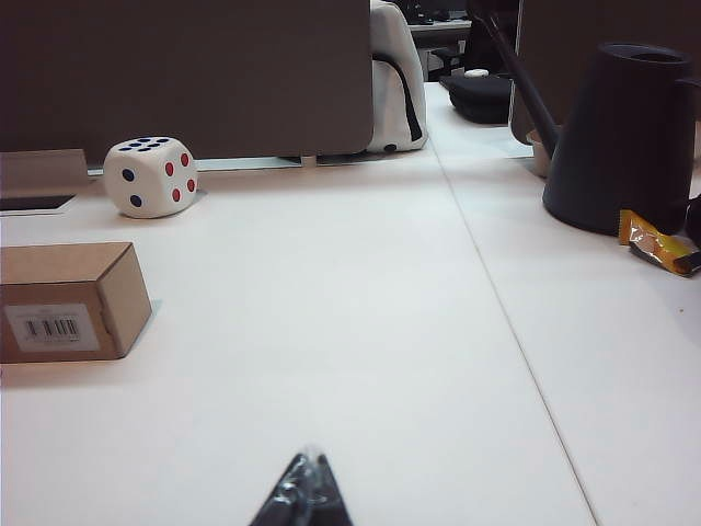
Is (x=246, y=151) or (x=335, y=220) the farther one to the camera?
(x=246, y=151)

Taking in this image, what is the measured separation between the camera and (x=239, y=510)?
26.0 centimetres

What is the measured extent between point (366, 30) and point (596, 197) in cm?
36.8

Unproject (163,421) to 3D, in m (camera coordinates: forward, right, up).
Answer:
(0.317, -0.122, -0.101)

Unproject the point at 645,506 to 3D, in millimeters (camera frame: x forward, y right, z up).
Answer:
(250, 145, -123)

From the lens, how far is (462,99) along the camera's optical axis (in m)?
0.969

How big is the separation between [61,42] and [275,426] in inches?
25.37

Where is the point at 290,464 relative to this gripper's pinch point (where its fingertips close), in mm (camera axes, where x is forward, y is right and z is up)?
(187, -28, -77)

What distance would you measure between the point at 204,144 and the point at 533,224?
48.3 cm

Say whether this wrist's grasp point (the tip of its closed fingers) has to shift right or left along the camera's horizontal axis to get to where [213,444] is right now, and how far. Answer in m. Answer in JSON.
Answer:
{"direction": "left", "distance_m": 0.077}

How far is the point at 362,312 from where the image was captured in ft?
1.359

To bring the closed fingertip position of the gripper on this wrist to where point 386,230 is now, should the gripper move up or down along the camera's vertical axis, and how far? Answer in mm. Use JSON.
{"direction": "up", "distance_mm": 72}

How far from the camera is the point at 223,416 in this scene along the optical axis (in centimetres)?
31.7

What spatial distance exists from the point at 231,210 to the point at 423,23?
345.5 cm

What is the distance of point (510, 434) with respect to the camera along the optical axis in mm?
295

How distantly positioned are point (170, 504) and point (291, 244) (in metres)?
0.309

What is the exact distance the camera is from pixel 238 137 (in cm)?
73.9

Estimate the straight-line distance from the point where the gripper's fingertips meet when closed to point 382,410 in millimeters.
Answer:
229

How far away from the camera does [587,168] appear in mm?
517

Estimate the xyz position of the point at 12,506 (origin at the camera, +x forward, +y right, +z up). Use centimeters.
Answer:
(26.6, -18.5, -13.2)

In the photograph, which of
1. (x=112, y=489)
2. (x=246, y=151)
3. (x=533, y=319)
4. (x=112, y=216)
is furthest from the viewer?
(x=246, y=151)

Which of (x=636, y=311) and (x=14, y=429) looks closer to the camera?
(x=14, y=429)

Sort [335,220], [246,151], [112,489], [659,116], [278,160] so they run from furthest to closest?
[278,160] > [246,151] > [335,220] > [659,116] > [112,489]

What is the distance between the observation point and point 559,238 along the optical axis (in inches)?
20.50

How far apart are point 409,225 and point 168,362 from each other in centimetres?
30.2

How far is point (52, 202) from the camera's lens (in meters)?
0.683

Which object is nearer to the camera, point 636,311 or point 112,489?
point 112,489
